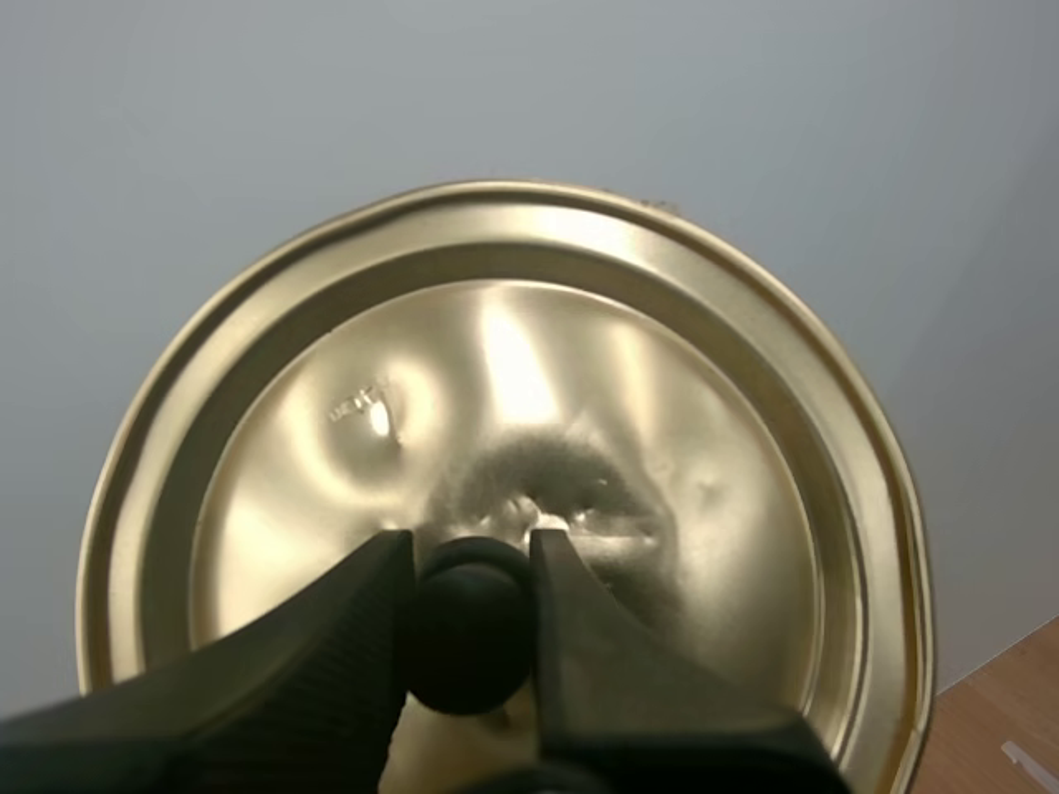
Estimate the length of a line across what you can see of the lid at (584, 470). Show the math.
Actual size ≈ 16.2 cm
Endpoints: (129, 411), (918, 515)
Apparent size = √((918 − 129)² + (515 − 411)²) = 796 px
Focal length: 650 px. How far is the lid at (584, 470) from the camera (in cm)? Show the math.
Depth = focal length × actual size / apparent size = 650 × 16.2 / 796 = 13.2 cm
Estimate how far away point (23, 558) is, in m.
0.307
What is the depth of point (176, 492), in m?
0.140
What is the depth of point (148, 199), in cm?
27.7
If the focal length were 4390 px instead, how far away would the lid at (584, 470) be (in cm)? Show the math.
Depth = focal length × actual size / apparent size = 4390 × 16.2 / 796 = 89.3 cm
